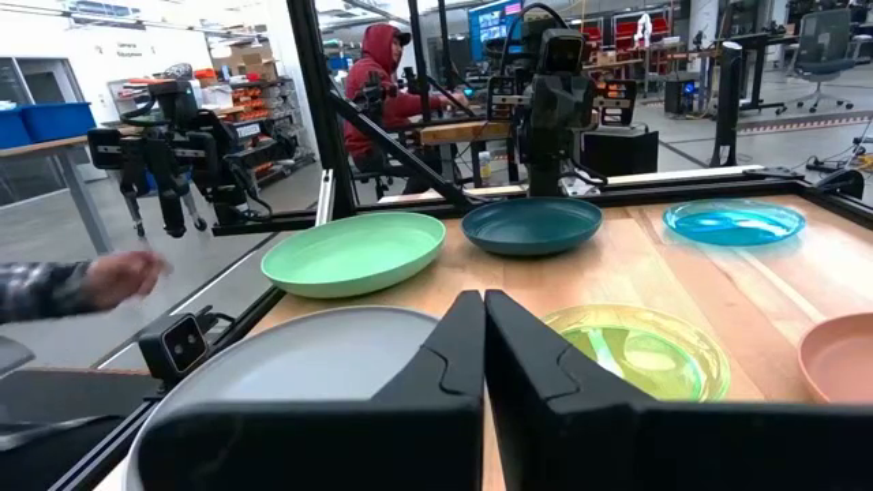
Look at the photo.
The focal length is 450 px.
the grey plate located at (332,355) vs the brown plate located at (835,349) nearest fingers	grey plate
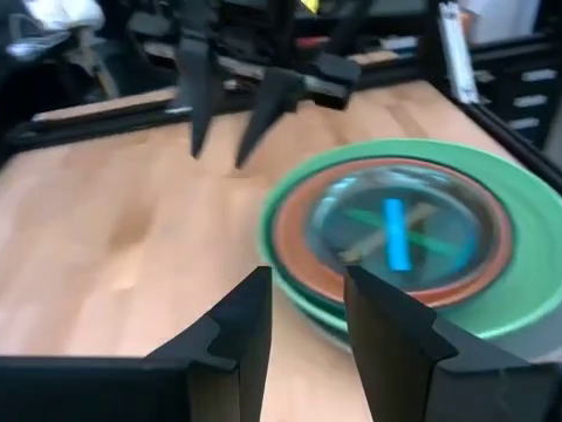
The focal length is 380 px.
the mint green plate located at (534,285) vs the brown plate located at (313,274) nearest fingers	brown plate
